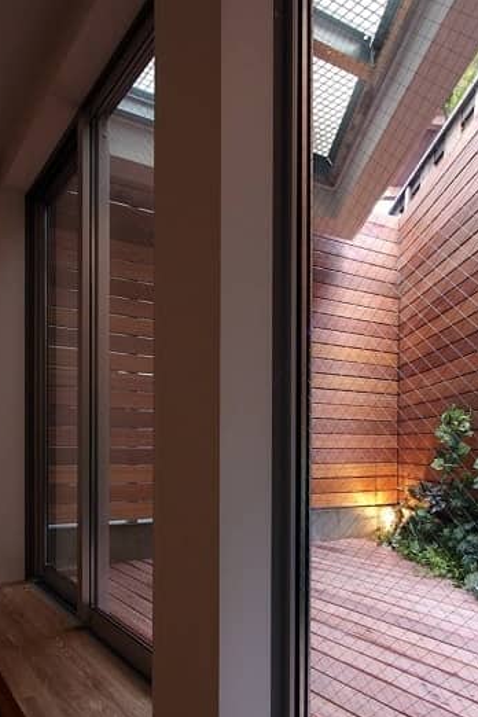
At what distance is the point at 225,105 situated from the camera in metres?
1.16

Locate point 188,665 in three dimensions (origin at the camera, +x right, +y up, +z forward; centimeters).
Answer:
(-10, -61, 107)

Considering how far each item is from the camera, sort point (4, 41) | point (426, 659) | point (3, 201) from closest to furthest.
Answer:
1. point (426, 659)
2. point (4, 41)
3. point (3, 201)

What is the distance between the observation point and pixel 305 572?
1.11 metres

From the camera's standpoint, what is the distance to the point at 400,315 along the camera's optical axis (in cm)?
106

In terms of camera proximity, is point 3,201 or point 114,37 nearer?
point 114,37

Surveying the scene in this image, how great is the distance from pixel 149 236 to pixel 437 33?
1.06 meters

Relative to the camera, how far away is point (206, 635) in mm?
1031

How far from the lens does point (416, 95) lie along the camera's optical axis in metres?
1.14

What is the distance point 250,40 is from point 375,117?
28 cm

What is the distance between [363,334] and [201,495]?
44 centimetres

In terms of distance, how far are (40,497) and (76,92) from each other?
1.81 metres

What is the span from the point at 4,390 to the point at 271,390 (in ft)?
7.26

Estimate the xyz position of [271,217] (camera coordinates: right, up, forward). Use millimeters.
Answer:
(63, 264, 1189)

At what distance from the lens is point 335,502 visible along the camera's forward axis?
1101mm

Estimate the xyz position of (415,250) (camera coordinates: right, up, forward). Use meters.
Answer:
(0.30, 0.18, 1.04)

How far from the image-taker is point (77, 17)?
208 centimetres

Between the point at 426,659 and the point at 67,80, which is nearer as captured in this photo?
the point at 426,659

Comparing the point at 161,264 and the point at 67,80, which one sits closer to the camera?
the point at 161,264

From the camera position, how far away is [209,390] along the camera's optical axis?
3.61ft

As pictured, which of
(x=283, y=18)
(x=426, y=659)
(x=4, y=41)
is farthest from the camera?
(x=4, y=41)

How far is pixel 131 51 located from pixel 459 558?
1.92m

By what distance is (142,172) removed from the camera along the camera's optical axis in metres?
2.06
